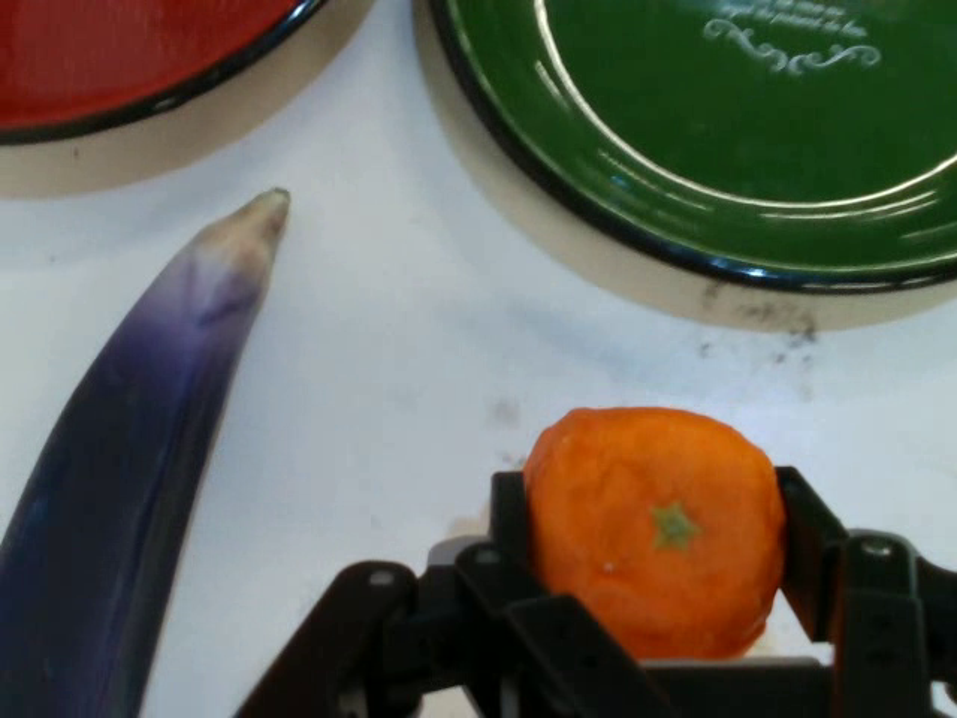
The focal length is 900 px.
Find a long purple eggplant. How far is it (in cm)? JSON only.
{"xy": [112, 464], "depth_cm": 23.7}
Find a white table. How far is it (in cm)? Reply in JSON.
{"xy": [404, 373], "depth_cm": 27.5}
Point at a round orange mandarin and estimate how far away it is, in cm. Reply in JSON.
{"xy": [655, 527], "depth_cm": 15.5}
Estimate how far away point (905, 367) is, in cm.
26.6
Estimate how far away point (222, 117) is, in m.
0.294
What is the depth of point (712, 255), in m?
0.249
